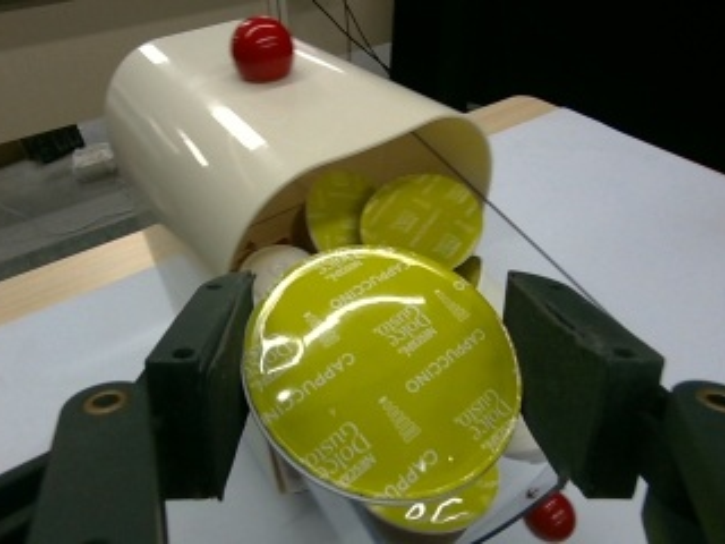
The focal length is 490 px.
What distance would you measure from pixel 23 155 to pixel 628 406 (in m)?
2.325

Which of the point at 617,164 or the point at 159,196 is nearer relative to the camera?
the point at 159,196

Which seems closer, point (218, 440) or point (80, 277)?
point (218, 440)

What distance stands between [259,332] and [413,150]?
6.87 inches

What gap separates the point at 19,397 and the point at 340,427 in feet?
1.155

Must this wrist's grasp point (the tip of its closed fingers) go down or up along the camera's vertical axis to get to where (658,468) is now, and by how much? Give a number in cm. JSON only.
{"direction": "down", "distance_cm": 2.1}

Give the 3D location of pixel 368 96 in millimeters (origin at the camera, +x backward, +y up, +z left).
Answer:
(-186, 67, -2)

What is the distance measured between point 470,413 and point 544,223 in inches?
16.56

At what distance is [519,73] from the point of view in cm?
117.4

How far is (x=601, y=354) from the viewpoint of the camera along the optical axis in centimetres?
7.2

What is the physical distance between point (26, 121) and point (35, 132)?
3.9 cm

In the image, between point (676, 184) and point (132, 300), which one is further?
point (676, 184)

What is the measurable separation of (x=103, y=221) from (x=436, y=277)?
170.2 cm

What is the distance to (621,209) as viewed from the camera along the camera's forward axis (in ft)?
1.590

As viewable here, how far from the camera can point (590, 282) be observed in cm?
41.3

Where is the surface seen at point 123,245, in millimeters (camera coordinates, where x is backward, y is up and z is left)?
(-475, 26, 238)

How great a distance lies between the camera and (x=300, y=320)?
0.091 metres

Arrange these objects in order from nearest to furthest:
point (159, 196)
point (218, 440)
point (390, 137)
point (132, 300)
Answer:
point (218, 440) < point (390, 137) < point (159, 196) < point (132, 300)

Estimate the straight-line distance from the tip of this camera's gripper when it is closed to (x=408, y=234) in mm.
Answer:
105

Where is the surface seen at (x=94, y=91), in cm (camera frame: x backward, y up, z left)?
(-136.0, 51.7, 77.1)

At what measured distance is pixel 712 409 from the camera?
0.213ft

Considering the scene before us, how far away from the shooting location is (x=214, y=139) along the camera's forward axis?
0.579 ft

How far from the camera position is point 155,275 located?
1.398 ft

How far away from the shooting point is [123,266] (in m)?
0.447

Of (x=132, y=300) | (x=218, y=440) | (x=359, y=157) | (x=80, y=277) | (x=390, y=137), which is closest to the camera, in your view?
(x=218, y=440)

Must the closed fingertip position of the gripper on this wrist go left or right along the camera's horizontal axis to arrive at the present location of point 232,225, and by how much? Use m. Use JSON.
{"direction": "left", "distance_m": 0.046}

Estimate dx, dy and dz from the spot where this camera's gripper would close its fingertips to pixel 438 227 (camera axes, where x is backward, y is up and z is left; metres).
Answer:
(-0.102, 0.026, -0.028)
